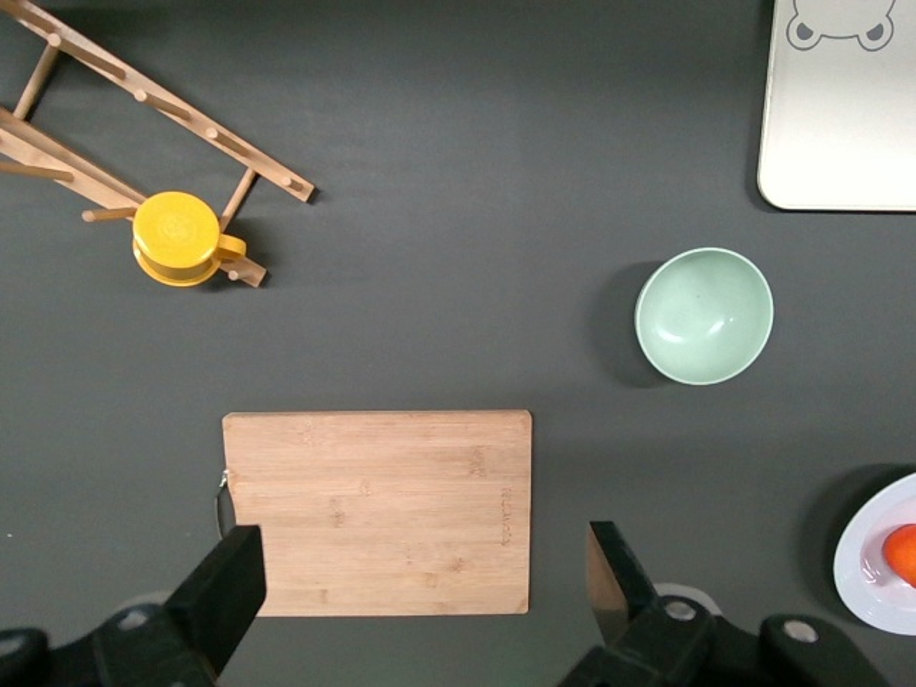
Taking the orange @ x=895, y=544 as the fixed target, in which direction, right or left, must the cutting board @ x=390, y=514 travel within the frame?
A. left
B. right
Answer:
B.
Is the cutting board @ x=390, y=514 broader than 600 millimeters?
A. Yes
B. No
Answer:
B.
